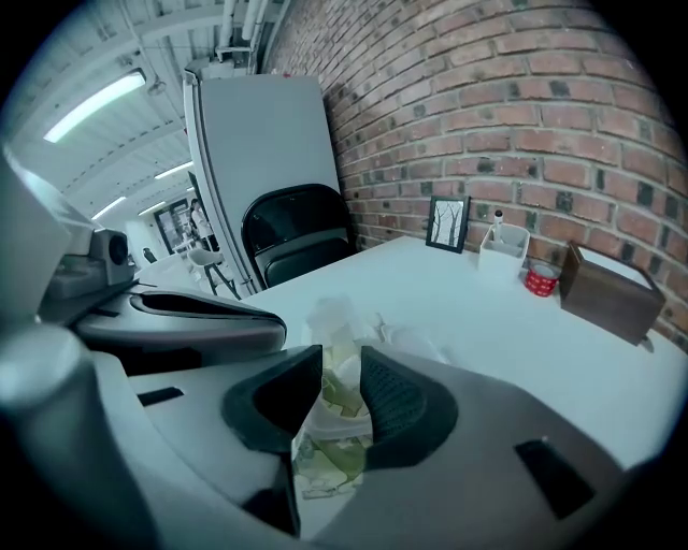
depth reading for pixel [430, 227] = 446 mm.
closer to viewer pixel [244, 256] vs pixel [460, 234] = Pixel [460, 234].
farther from viewpoint pixel [446, 229] vs pixel [263, 152] = Pixel [263, 152].
direct distance pixel [263, 152]–pixel [446, 229] = 673 mm.
pixel [251, 138] distance from lens = 446 mm.
